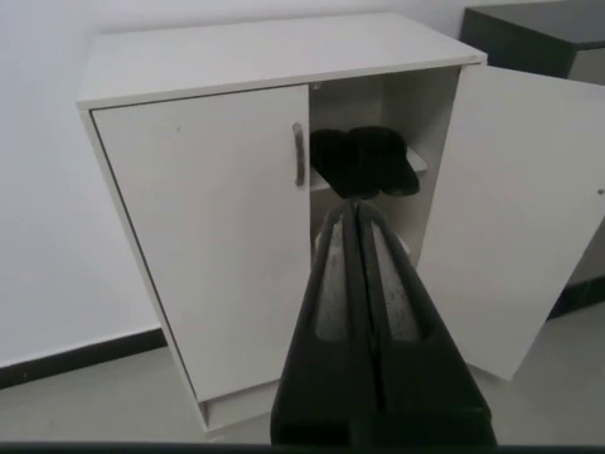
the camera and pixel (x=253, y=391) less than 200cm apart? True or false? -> true
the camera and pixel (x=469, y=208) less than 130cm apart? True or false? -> true
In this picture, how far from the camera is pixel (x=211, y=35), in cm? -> 55.1
